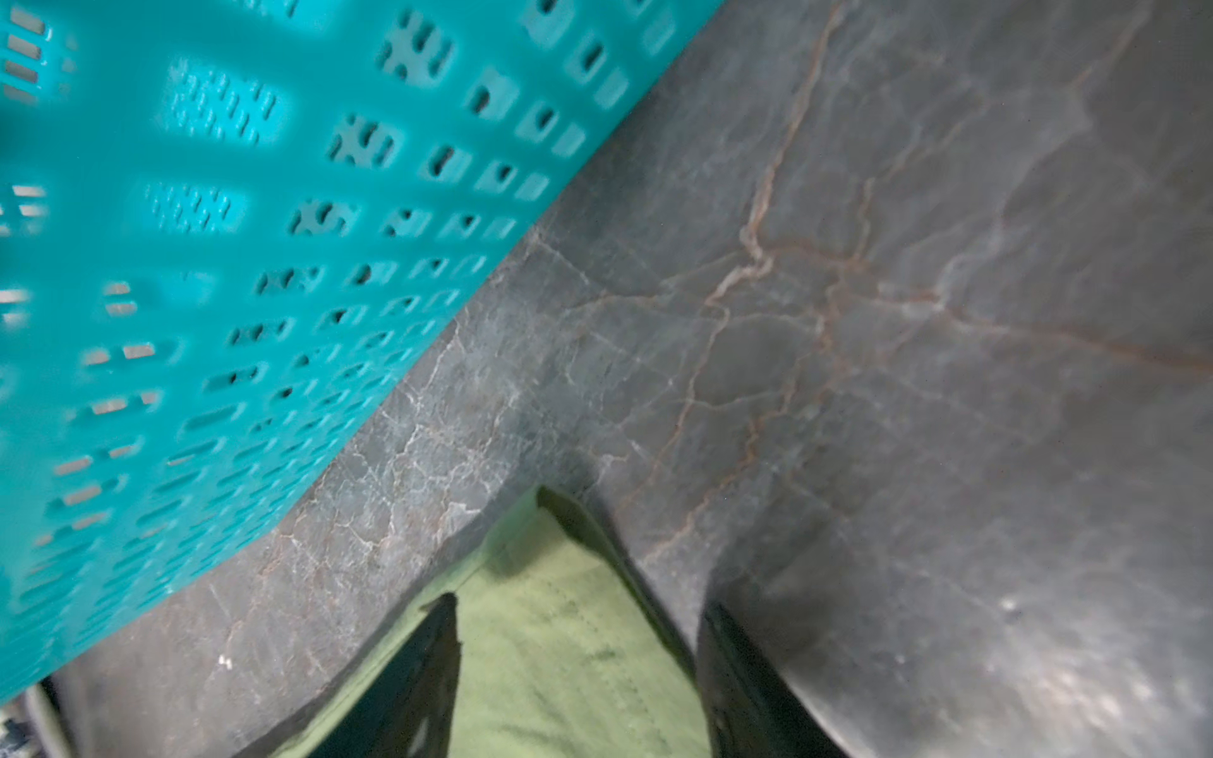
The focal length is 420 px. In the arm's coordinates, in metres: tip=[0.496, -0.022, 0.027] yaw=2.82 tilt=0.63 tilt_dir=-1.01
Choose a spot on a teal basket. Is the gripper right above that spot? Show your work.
Teal basket: at (275, 172)
Spot straight below the gripper: (604, 590)
Error right in the picture ≈ -0.012 m
Error up in the picture ≈ 0.077 m
Picture right, in the arm's axes = (cos(yaw), sin(yaw)) = (cos(2.82), sin(2.82)) = (-0.949, 0.316)
Picture up, in the arm's axes = (-sin(yaw), cos(yaw)) = (-0.316, -0.949)
Move = error right × picture right + error up × picture up = -0.012 × (-0.949, 0.316) + 0.077 × (-0.316, -0.949) = (-0.013, -0.077) m
Target = tip + move = (0.496, -0.022) + (-0.013, -0.077) = (0.483, -0.099) m
Distance to move = √((-0.013)² + (-0.077)²) = 0.078 m
Lined up (within 0.02 m)? 0.078 ≥ 0.02, so no
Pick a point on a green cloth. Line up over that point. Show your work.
Green cloth: at (575, 685)
Spot straight below the gripper: (604, 590)
Error right in the picture ≈ -0.009 m
Error up in the picture ≈ -0.028 m
Picture right, in the arm's axes = (cos(yaw), sin(yaw)) = (cos(2.82), sin(2.82)) = (-0.949, 0.316)
Picture up, in the arm's axes = (-sin(yaw), cos(yaw)) = (-0.316, -0.949)
Move = error right × picture right + error up × picture up = -0.009 × (-0.949, 0.316) + (-0.028) × (-0.316, -0.949) = (0.017, 0.024) m
Target = tip + move = (0.496, -0.022) + (0.017, 0.024) = (0.513, 0.002) m
Distance to move = √(0.017² + 0.024²) = 0.029 m
Already lined up (within 0.02 m)? 0.029 ≥ 0.02, so no
